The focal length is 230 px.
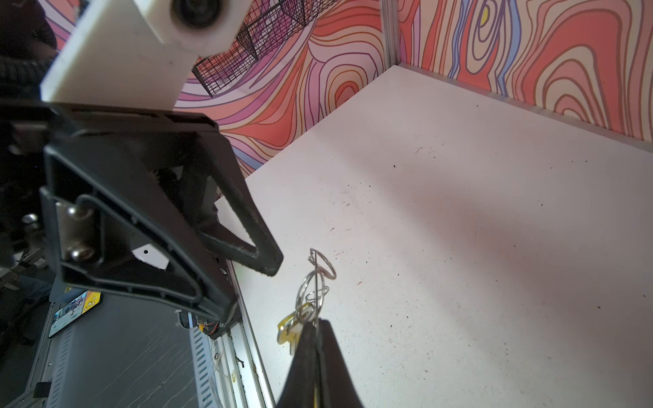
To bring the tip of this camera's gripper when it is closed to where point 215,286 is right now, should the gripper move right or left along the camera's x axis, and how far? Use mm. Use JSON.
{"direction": "left", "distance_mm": 35}

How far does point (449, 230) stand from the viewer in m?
0.409

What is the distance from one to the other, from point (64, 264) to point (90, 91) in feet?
0.222

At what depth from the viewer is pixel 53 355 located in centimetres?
57.2

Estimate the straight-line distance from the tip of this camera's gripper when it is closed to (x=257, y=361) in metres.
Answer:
0.389

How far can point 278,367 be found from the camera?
38.8 centimetres

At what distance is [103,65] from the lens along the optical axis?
3.60 inches

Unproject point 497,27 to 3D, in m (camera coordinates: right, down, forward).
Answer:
(0.391, -0.349, 0.484)

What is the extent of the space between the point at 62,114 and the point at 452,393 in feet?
1.442

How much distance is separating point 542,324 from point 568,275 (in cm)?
7.9

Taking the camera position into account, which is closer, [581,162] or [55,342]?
[581,162]

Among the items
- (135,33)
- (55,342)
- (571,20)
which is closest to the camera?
(135,33)

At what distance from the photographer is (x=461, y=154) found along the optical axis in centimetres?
48.1

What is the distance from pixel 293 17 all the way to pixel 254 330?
669 millimetres

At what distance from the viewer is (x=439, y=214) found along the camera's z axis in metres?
0.431

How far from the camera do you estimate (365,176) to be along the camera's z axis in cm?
54.0

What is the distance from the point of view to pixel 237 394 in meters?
0.386

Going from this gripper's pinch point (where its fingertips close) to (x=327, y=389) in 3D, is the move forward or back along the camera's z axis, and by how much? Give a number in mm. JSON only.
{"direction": "back", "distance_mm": 33}

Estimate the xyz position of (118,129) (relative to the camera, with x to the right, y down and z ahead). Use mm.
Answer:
(-80, -29, 94)

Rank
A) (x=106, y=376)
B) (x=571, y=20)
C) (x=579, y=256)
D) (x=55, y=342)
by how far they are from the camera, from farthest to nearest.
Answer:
(x=55, y=342) > (x=106, y=376) > (x=571, y=20) > (x=579, y=256)

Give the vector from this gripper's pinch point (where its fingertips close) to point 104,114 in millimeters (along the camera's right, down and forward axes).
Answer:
(-89, -86, 4)

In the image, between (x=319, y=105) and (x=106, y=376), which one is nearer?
(x=106, y=376)

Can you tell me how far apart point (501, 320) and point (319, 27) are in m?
0.714

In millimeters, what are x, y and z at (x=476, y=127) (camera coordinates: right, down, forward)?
(361, -158, 506)

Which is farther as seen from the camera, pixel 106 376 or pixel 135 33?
pixel 106 376

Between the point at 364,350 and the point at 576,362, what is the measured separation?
0.255 m

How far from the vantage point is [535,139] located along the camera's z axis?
44.2 cm
